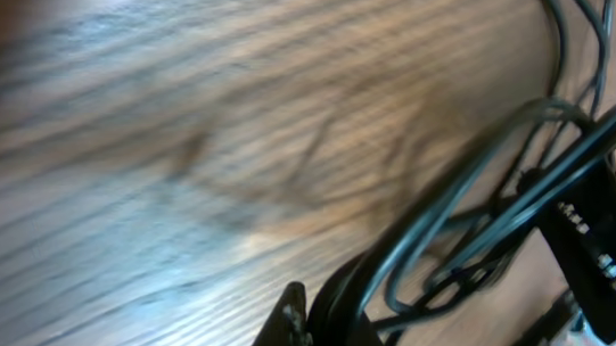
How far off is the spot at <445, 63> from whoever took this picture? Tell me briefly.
Depth: 15.2 centimetres.
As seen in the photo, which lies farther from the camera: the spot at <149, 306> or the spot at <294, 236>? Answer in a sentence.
The more distant is the spot at <294, 236>.
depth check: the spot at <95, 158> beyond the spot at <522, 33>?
No.
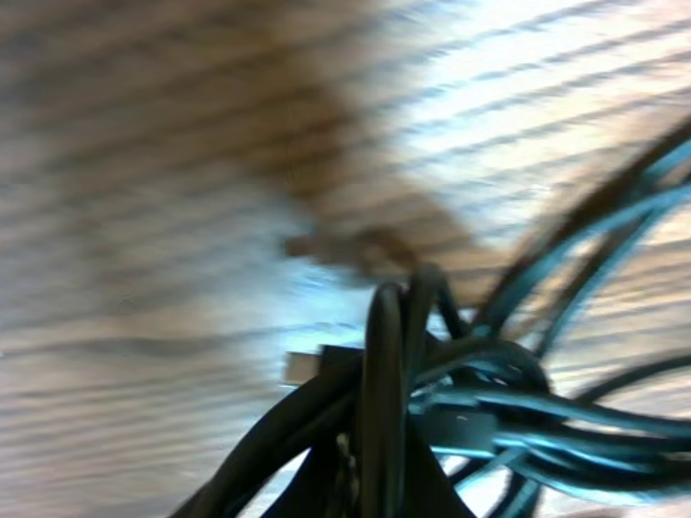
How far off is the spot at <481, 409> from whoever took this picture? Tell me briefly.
Depth: 10.5 centimetres.
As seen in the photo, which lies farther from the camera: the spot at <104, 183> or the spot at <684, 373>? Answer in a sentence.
The more distant is the spot at <684, 373>.
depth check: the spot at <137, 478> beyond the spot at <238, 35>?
Yes.
